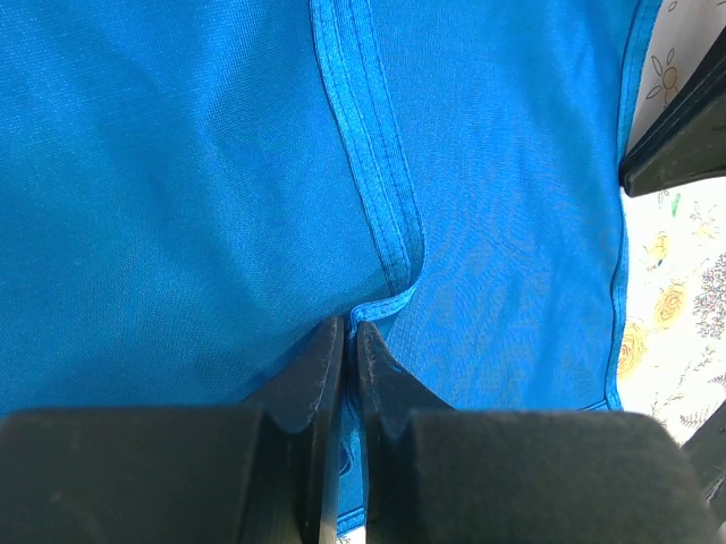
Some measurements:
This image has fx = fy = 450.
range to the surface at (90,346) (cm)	12.2
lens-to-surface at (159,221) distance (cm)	12.0
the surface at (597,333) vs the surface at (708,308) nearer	surface at (597,333)
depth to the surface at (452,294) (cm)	17.1
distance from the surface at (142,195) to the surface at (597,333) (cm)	20.4
